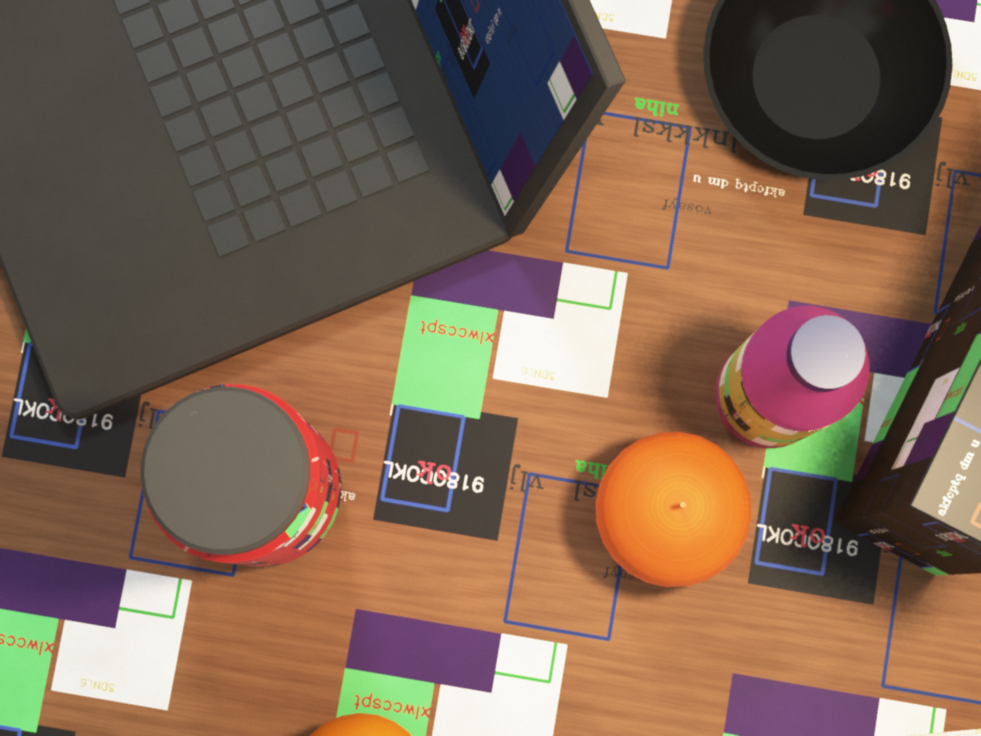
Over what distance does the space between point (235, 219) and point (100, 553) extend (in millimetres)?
175

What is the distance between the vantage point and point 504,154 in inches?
33.13

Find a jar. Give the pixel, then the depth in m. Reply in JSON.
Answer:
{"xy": [239, 477], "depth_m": 0.749}

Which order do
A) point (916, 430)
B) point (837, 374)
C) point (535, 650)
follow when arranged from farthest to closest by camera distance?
point (535, 650), point (916, 430), point (837, 374)

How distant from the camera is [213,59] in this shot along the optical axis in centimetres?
90.0

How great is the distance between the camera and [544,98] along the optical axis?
755mm

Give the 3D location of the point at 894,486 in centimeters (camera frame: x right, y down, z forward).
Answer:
(17.3, 5.0, 77.4)

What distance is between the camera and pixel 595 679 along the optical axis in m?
0.874

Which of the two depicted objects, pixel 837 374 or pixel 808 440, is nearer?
pixel 837 374

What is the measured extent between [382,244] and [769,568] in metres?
0.246

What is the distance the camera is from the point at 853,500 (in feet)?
2.821

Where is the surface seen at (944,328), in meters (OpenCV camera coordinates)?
(0.213, -0.019, 0.852)

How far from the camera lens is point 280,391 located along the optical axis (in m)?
0.892

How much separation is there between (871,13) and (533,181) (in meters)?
0.214

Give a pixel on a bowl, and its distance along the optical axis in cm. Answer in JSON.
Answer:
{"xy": [828, 80], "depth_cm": 90.7}

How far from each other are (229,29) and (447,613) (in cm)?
30.8

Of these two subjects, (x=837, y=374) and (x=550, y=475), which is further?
(x=550, y=475)

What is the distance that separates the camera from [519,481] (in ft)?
2.908

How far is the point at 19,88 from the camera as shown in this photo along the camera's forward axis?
35.38 inches
